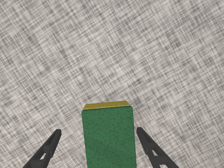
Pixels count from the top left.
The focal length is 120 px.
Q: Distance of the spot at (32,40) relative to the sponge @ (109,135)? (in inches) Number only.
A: 7.5
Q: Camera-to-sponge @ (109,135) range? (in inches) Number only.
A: 6.6
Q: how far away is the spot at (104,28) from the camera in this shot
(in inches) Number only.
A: 7.4
